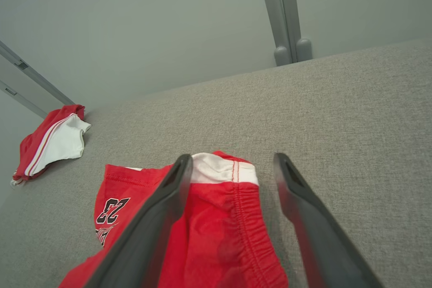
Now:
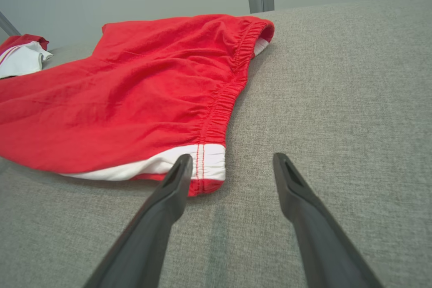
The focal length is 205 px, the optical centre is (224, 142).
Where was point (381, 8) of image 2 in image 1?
out of view
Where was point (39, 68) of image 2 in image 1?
[82, 147]
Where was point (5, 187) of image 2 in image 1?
out of view
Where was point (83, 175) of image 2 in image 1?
out of view
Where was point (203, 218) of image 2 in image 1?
out of view
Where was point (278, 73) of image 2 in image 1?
[347, 184]
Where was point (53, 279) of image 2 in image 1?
out of view
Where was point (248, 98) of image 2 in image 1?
hidden
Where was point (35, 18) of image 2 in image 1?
[66, 72]
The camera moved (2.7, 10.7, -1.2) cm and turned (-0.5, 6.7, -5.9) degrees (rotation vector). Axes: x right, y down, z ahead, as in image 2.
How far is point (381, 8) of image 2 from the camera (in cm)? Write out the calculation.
Same point in image 1: out of view, so can't triangulate
Depth ≈ 23.3 cm
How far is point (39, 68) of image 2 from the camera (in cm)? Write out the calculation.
Same point in image 1: (82, 147)
Lens distortion: too large to triangulate
Depth ≈ 34.5 cm
